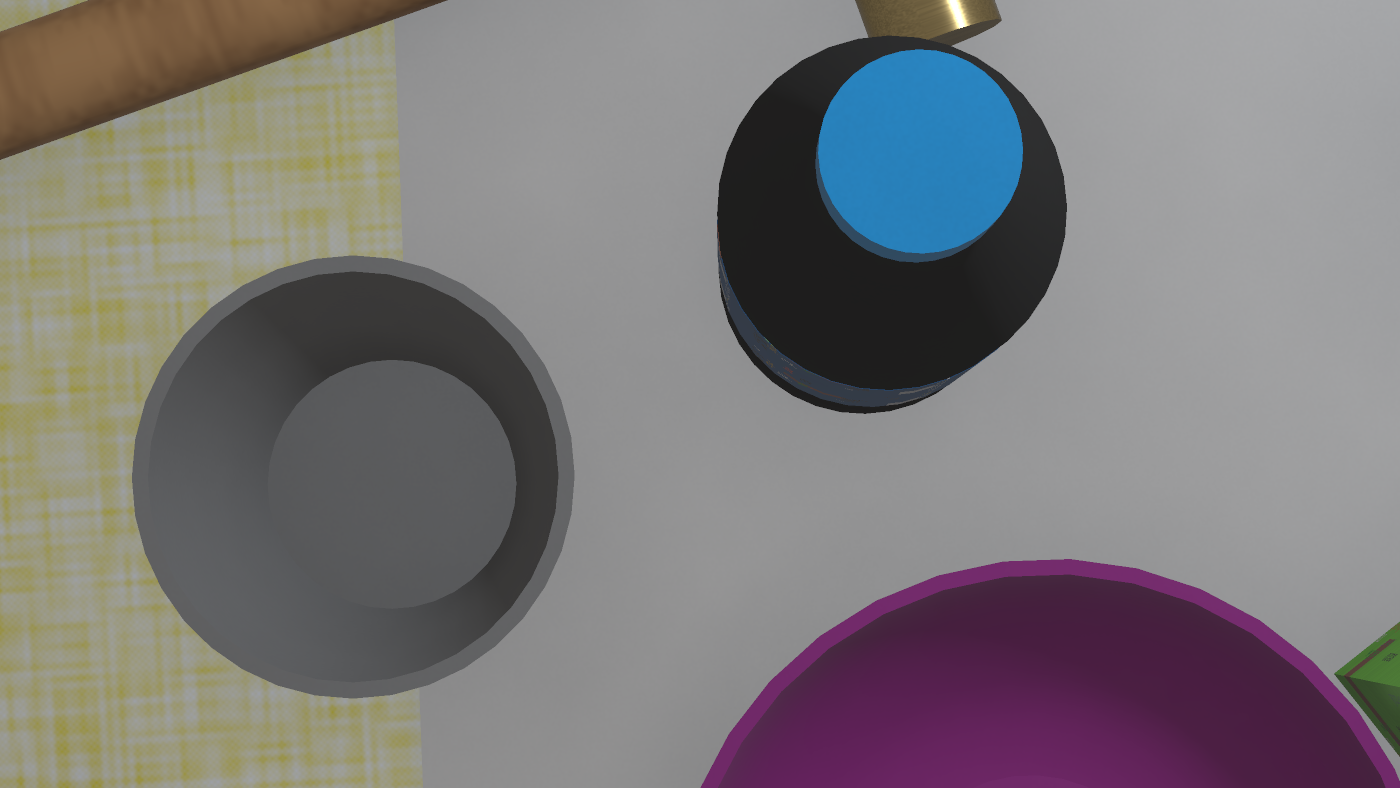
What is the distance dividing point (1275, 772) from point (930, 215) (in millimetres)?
244

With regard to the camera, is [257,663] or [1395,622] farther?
[1395,622]

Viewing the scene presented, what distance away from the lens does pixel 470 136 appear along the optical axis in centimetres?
77.6

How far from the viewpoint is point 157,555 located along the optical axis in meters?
0.688

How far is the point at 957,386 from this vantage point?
77.3 centimetres

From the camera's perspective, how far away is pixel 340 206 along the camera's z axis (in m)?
0.777

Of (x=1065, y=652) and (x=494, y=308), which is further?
(x=1065, y=652)

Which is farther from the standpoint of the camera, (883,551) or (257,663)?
(883,551)

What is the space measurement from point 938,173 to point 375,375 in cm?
25.0

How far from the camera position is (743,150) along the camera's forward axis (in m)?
0.629

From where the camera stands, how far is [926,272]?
580mm

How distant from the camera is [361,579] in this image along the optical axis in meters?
0.768

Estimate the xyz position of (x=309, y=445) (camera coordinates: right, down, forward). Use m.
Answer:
(-0.081, 0.011, 0.769)

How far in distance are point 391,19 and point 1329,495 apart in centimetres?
21.8

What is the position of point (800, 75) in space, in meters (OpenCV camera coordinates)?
(0.017, -0.054, 0.630)

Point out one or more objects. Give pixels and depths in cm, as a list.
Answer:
- bottle (885,222): 54.3 cm

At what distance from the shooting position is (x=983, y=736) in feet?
2.508

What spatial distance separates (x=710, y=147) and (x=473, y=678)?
0.121 meters
